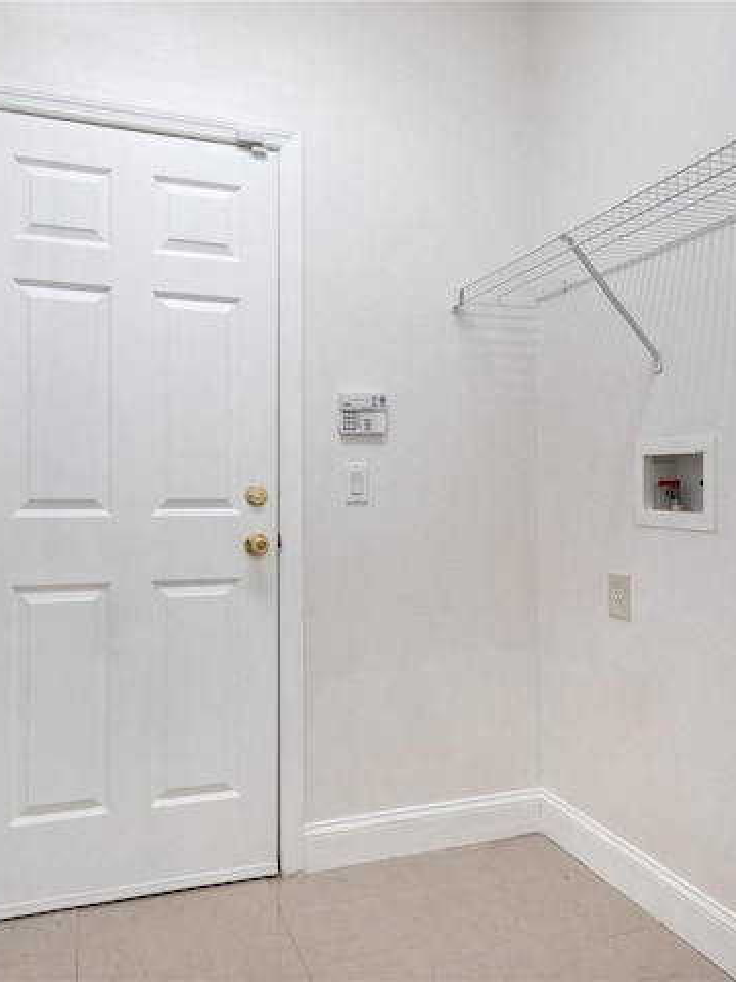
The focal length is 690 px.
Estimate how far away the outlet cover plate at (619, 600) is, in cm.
184.2
